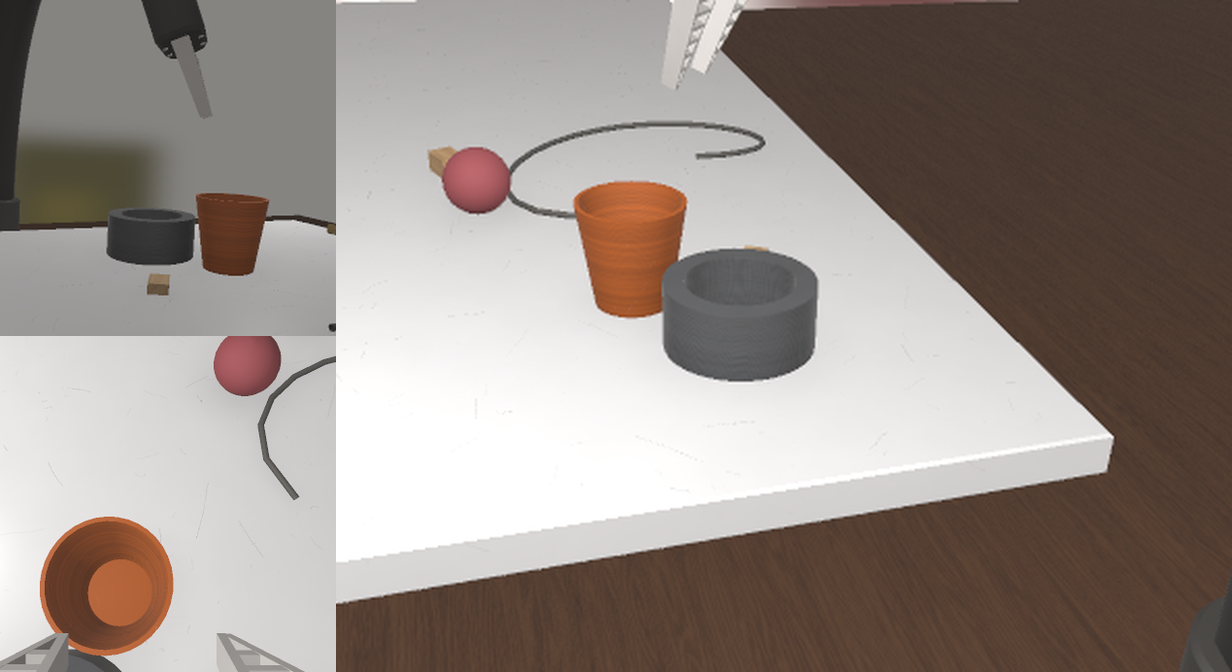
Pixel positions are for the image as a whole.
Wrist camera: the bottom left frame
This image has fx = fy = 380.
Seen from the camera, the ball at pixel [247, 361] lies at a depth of 30 cm.
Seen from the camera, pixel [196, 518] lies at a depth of 32 cm.
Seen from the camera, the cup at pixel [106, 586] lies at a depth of 30 cm.
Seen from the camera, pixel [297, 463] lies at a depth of 33 cm.
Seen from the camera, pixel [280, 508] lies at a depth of 32 cm.
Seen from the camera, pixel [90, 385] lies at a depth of 36 cm.
